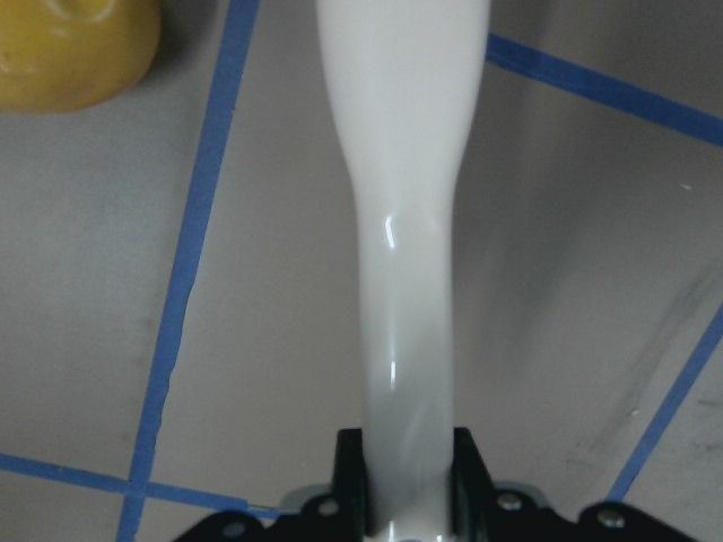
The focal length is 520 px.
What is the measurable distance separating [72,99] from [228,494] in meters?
0.194

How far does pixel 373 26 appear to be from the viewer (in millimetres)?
119

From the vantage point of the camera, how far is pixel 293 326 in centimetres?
23.2

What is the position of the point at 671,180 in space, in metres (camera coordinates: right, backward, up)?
(0.130, -0.220, 0.039)

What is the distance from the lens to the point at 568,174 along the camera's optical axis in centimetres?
21.6

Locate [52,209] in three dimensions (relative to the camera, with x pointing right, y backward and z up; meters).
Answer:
(-0.123, -0.207, 0.025)

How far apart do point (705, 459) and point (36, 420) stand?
335mm

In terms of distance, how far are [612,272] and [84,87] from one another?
0.219 meters

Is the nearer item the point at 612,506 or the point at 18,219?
the point at 612,506

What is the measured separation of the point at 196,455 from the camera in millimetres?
253

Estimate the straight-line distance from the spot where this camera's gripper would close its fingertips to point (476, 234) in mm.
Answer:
103

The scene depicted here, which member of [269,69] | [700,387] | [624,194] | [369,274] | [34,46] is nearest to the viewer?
[369,274]

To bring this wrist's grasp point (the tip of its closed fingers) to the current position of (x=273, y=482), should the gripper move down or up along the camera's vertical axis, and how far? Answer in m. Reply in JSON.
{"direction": "down", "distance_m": 0.047}

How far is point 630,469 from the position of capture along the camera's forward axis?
27.6 centimetres

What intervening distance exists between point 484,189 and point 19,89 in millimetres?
167

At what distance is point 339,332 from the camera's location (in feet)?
0.770

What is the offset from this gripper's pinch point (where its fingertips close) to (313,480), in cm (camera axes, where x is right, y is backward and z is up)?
(-3.7, -10.3, -4.7)

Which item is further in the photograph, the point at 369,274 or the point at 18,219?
the point at 18,219

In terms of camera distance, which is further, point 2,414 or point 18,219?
point 2,414

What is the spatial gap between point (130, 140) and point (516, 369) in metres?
0.194

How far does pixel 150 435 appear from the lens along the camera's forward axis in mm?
247

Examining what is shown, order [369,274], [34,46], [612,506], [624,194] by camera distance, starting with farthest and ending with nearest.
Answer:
[624,194] > [34,46] > [369,274] > [612,506]

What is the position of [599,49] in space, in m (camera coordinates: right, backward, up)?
(0.090, -0.199, 0.085)

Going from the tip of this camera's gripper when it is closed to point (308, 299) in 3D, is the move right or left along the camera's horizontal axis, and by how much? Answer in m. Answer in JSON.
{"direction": "left", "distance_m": 0.036}

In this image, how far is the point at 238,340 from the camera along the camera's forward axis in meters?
0.233

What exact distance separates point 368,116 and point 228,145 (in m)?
0.096

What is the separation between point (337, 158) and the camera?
207 mm
